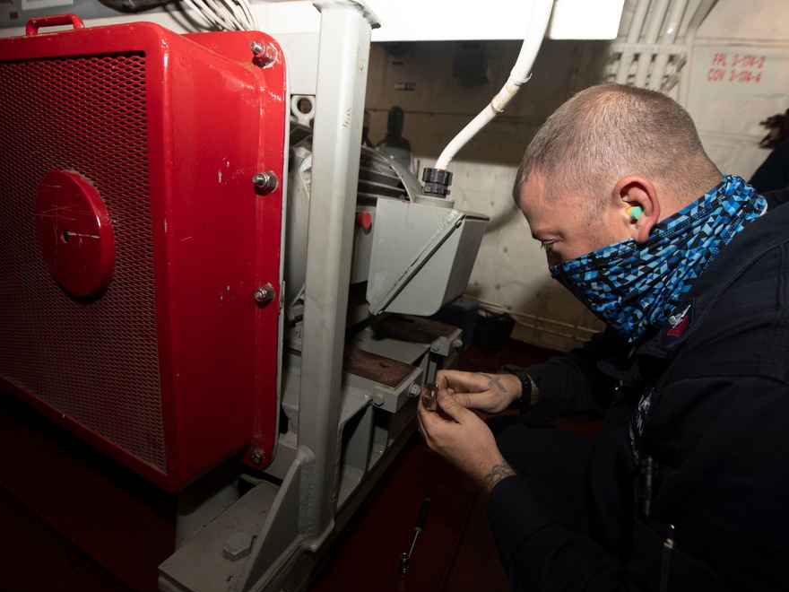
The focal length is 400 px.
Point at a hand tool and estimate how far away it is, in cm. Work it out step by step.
Pixel: (415, 536)
Edges: (402, 575), (428, 499)
Apparent size = √((428 - 402)² + (575 - 499)²) = 80 px
Actual size ≈ 13.6 cm
Depth = focal length × actual size / apparent size = 400 × 13.6 / 80 = 68.0 cm
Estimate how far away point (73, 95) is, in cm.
43.6
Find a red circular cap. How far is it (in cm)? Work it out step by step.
Pixel: (74, 232)
Edges: (57, 170), (91, 294)
Apparent size = √((91 - 57)² + (294 - 170)²) = 129 px
Actual size ≈ 14.5 cm
Depth = focal length × actual size / apparent size = 400 × 14.5 / 129 = 45.0 cm
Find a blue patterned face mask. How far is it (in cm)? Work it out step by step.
Pixel: (659, 261)
Edges: (589, 308), (758, 195)
Apparent size = √((758 - 589)² + (308 - 195)²) = 203 px
Actual size ≈ 23.6 cm
Depth = focal length × actual size / apparent size = 400 × 23.6 / 203 = 46.5 cm
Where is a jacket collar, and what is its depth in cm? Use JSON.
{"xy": [744, 254], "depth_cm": 40.9}
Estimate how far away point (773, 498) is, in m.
0.313
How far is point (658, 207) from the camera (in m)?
0.450
